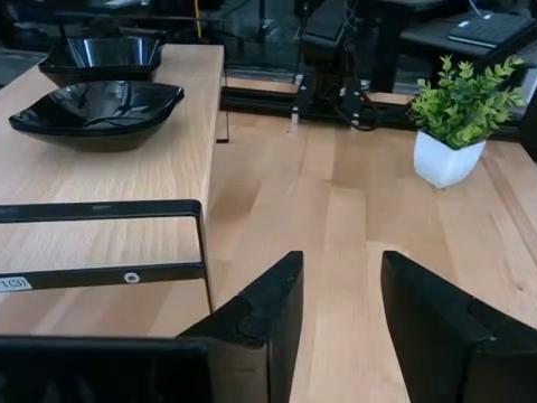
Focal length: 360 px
What's the offset between my fingertips and the glossy black plate at <97, 115>, per axis of my own frame, in centimetres? Use signs: + is right and up and forward. Answer: [-15.3, 2.8, 16.3]
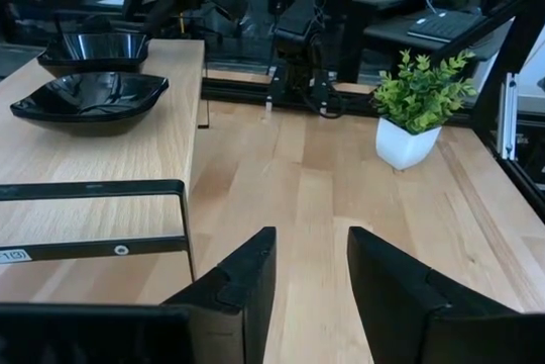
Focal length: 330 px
What's the offset between my fingertips and the glossy black plate at <93, 102>, per axis of my own frame, in centimetres? Count right and up and forward as positive. Answer: [-15.1, 3.0, 16.1]
